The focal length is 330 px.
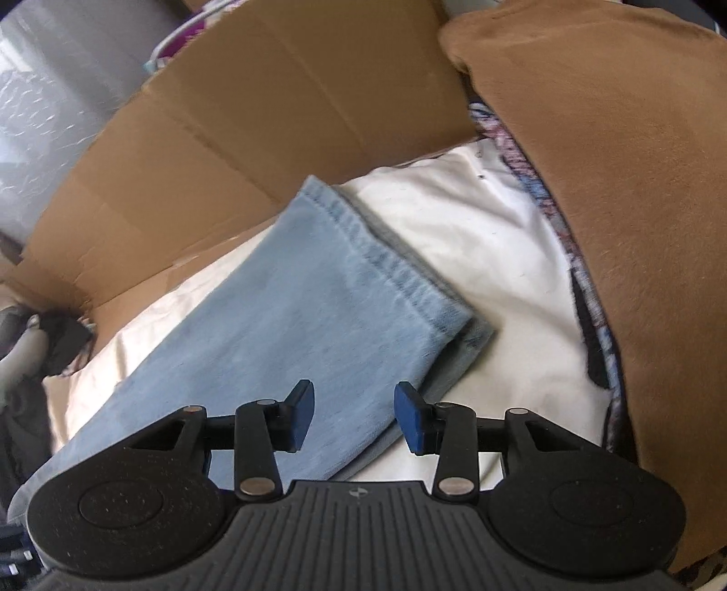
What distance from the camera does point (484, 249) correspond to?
8.08 inches

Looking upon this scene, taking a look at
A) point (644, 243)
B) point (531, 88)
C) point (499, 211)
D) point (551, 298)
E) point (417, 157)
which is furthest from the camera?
point (417, 157)

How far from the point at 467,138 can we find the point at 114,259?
0.505m

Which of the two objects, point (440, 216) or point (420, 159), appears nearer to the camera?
point (440, 216)

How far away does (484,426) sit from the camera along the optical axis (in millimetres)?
85

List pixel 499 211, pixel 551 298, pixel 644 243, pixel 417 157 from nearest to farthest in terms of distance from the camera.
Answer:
1. pixel 644 243
2. pixel 551 298
3. pixel 499 211
4. pixel 417 157

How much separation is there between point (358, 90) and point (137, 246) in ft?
1.181

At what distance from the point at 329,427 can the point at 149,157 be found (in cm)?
30.8

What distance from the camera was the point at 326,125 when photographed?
0.257 m

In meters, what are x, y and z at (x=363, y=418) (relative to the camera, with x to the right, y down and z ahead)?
(0.003, 0.060, 0.186)

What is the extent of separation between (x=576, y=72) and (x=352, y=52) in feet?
0.548

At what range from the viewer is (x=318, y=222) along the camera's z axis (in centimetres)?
27.9

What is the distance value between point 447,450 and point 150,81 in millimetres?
320

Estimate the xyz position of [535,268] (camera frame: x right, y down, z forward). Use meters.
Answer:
(0.108, -0.028, 0.184)

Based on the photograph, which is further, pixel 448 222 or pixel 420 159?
pixel 420 159

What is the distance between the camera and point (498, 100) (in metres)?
0.133

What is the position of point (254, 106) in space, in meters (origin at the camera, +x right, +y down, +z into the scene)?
(-0.087, -0.172, 0.232)

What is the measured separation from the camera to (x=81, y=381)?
39.2 centimetres

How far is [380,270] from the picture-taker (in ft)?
0.735

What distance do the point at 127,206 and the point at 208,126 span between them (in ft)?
0.572

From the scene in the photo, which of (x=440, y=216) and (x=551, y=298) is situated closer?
(x=551, y=298)

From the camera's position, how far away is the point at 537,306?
6.84 inches

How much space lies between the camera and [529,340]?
168 mm
